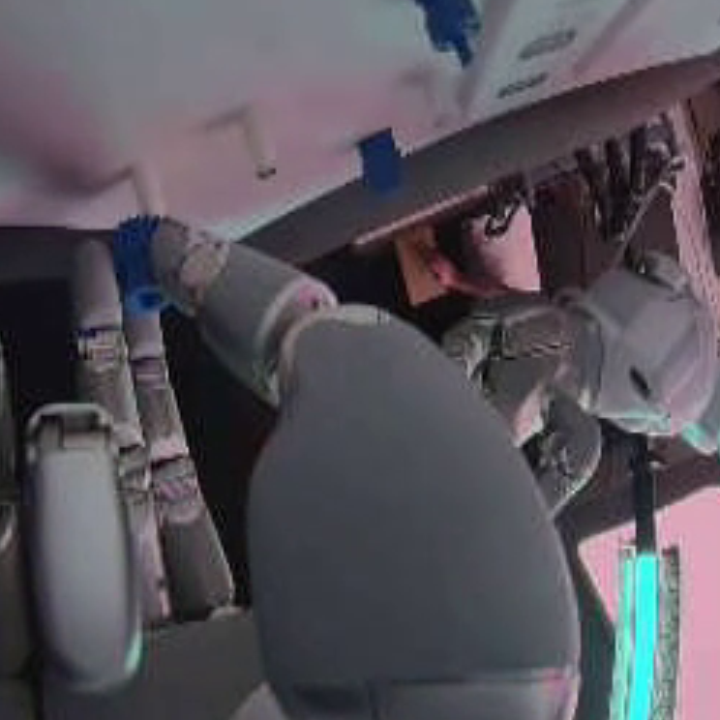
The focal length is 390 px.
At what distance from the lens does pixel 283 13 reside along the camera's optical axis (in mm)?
83

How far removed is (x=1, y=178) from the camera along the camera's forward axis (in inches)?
2.82

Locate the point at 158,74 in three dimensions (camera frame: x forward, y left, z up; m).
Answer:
(0.079, 0.046, 0.059)

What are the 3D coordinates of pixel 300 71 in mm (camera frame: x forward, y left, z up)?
(113, 15, 74)

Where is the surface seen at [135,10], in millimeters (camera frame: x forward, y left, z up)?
(58, 40, 58)

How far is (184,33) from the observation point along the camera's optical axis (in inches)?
2.83

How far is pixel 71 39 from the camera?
0.053 meters

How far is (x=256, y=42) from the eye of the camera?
0.292ft

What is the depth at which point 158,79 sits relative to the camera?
8.1cm

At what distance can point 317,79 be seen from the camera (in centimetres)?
12.2

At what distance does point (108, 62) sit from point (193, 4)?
0.85 inches

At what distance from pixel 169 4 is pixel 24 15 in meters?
0.030

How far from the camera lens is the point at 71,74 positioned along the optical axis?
6.1cm

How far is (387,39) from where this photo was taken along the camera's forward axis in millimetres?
116
